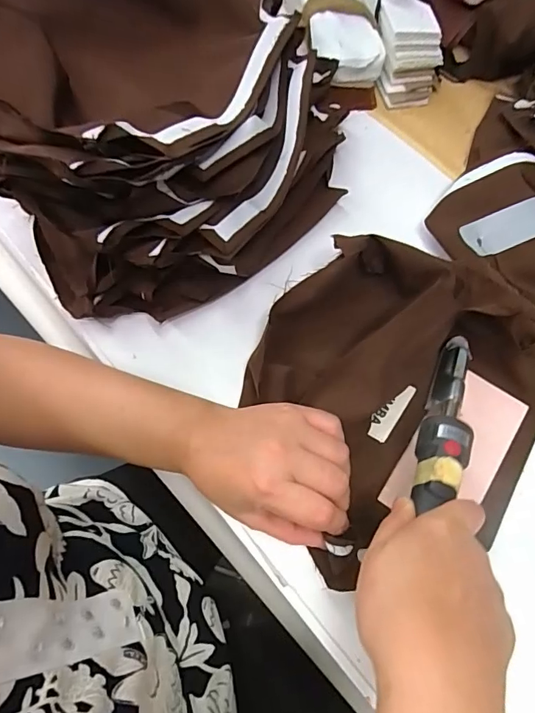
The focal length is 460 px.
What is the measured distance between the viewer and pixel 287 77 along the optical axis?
449 millimetres

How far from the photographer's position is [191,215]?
0.381m

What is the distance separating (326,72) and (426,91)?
135 mm

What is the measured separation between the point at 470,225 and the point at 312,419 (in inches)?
9.91

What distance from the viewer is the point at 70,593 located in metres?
0.290

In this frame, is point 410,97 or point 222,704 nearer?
point 222,704

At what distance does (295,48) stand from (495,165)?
22.7 centimetres

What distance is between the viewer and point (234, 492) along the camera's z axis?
303 mm

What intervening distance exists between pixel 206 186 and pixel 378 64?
0.306 m

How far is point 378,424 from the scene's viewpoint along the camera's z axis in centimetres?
38.0

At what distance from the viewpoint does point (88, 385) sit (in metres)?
0.356

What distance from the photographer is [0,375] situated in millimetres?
347

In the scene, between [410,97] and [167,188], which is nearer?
[167,188]

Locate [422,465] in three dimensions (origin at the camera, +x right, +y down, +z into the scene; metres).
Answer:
(0.108, 0.076, 0.307)

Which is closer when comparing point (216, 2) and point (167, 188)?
point (167, 188)

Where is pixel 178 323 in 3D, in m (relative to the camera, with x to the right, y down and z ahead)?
(-0.078, -0.029, 0.424)

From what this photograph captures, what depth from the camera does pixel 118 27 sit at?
1.512 ft

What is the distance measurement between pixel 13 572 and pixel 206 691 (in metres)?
0.244

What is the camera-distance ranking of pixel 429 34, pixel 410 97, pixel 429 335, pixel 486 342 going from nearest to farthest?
pixel 429 335, pixel 486 342, pixel 429 34, pixel 410 97

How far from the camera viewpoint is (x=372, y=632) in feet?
0.687

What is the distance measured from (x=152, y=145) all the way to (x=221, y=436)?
220 millimetres

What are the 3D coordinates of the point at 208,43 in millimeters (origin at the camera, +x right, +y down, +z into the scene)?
(-54, -296, 459)

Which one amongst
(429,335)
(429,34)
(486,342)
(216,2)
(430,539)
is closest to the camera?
(430,539)
